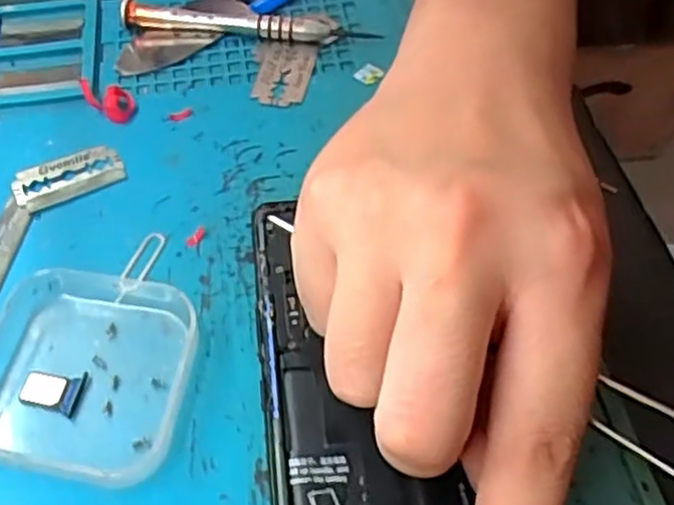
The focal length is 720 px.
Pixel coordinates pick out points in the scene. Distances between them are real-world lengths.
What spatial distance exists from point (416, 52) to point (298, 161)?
66 millimetres

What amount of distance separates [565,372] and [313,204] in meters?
0.072

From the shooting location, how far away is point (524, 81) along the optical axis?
0.209 meters

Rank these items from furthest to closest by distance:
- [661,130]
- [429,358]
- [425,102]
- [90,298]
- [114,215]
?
1. [661,130]
2. [114,215]
3. [90,298]
4. [425,102]
5. [429,358]

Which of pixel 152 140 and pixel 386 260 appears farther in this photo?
pixel 152 140

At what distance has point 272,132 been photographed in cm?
28.2

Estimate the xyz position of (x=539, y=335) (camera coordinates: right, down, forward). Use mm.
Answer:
(44, 18, 169)

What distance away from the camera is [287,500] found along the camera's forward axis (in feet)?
0.639

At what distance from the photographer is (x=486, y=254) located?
0.167m

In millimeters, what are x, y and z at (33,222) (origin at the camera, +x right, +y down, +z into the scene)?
(-112, -11, 251)

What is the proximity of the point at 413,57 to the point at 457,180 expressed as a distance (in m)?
0.068

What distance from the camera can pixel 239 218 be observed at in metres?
0.257

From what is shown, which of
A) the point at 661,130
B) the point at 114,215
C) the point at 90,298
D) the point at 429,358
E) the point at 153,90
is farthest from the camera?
the point at 661,130

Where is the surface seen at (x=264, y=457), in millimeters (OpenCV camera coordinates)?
(-21, 59, 208)

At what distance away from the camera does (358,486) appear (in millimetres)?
198

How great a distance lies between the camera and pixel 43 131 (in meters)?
0.278

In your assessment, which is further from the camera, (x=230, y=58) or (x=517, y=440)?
(x=230, y=58)

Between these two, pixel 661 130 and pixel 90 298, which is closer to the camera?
pixel 90 298

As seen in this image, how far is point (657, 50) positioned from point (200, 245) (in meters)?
1.040

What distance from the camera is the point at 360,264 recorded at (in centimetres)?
18.1

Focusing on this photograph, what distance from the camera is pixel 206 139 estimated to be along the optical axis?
0.279 metres
